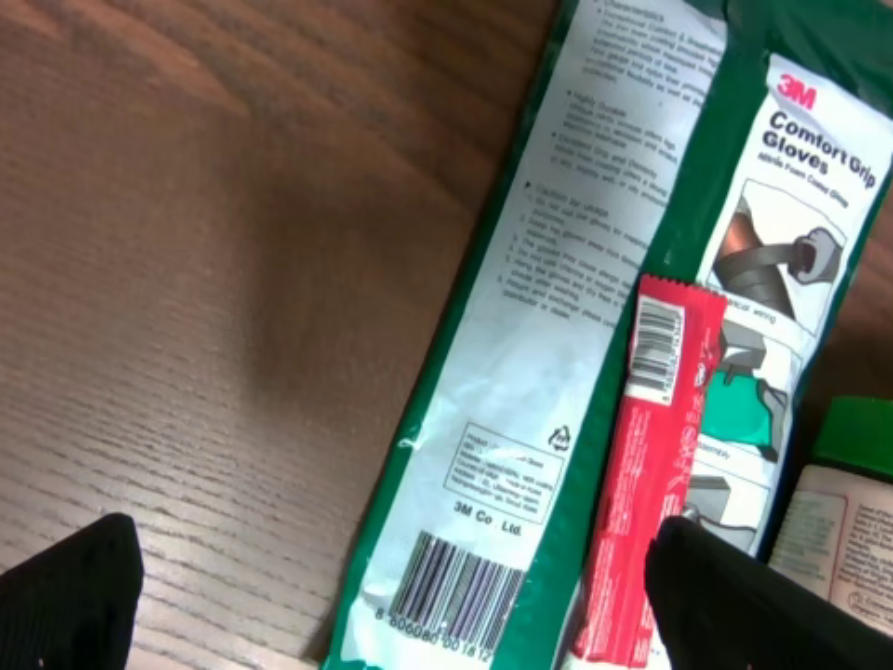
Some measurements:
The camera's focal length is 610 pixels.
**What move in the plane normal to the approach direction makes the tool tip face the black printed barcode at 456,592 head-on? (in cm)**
2.2 centimetres to the right, 8.6 centimetres down

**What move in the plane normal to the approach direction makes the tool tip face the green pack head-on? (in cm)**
10.8 centimetres to the right, 4.5 centimetres up

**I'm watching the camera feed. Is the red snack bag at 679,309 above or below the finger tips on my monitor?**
above

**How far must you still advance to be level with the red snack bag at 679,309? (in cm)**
10.9 centimetres

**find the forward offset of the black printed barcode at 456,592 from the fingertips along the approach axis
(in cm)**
6.5 centimetres

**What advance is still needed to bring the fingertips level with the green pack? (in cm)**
13.9 centimetres

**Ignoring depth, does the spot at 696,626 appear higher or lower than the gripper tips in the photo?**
lower

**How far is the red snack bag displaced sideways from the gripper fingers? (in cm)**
9.5 centimetres to the right

